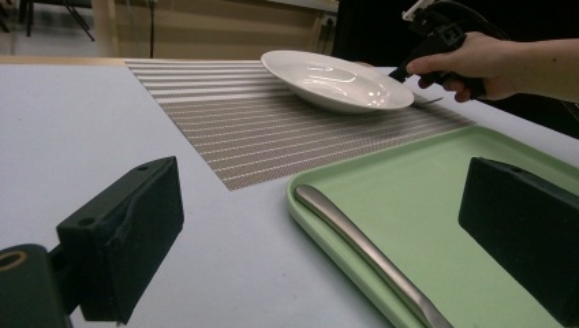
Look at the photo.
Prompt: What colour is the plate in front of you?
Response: The plate is white.

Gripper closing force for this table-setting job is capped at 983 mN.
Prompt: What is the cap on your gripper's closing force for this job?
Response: 983 mN

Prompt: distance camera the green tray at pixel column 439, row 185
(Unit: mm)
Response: 278

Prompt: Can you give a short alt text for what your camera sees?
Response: A plate is tilted over a striped placemat beside a green tray holding a metal utensil, with a person's hand reaching in from the right.

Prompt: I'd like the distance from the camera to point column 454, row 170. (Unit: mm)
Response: 312

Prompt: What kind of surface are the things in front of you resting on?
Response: A pale tabletop

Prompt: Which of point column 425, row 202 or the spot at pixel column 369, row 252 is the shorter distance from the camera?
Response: spot at pixel column 369, row 252

